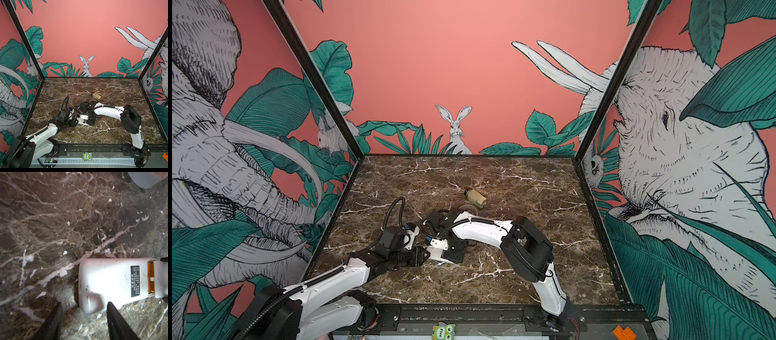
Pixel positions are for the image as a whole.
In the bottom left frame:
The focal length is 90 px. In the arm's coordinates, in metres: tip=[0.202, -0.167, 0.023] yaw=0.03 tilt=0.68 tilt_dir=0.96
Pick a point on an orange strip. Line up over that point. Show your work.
Orange strip: at (150, 279)
Spot straight below the gripper: (82, 307)
Gap right in the picture ≈ 0.104 m
Gap up in the picture ≈ 0.017 m
Picture right, in the arm's axes = (cos(yaw), sin(yaw)) = (cos(0.03), sin(0.03)) = (1.000, 0.030)
Picture up, in the arm's axes = (-sin(yaw), cos(yaw)) = (-0.030, 1.000)
Move = gap right * picture right + gap up * picture up = 0.104 * (1.000, 0.030) + 0.017 * (-0.030, 1.000) = (0.103, 0.020) m
Goal = tip + move = (0.202, -0.167) + (0.103, 0.020) = (0.305, -0.147) m
Distance to move = sqrt(0.103^2 + 0.020^2) = 0.105 m
Already lined up (within 0.02 m)? 0.105 >= 0.02, so no
